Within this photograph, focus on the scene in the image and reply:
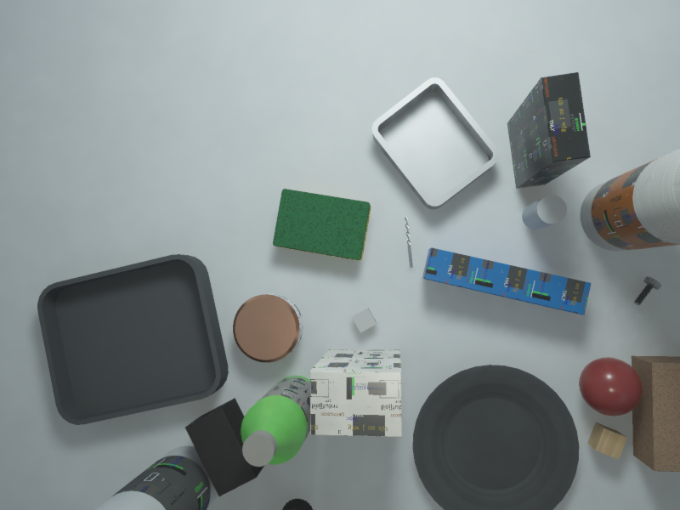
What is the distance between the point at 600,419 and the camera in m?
0.685

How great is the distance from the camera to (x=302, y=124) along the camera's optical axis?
73.5 centimetres

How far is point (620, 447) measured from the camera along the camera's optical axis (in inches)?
25.79

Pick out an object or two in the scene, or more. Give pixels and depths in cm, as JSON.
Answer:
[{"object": "plate", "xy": [495, 442], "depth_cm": 69.2}, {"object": "box", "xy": [356, 393], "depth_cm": 55.0}, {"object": "block", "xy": [364, 320], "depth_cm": 70.1}, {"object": "can", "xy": [268, 327], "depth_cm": 69.3}]

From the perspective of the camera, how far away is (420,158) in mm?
715

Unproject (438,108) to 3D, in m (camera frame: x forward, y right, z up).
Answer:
(0.715, 0.125, 0.187)

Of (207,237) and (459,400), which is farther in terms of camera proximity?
(207,237)

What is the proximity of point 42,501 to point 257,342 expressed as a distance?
37.3cm

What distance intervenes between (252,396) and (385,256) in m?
0.250

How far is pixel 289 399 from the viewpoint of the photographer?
0.599 m

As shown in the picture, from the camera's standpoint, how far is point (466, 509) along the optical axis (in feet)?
2.242

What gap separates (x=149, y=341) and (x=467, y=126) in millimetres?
496

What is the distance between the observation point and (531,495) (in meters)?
0.679

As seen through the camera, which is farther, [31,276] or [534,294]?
[31,276]

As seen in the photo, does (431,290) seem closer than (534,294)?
No

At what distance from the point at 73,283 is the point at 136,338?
10.7cm

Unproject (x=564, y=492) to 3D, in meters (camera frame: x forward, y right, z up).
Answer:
(0.671, 0.269, -0.284)

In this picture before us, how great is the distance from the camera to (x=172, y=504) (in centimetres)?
59.0
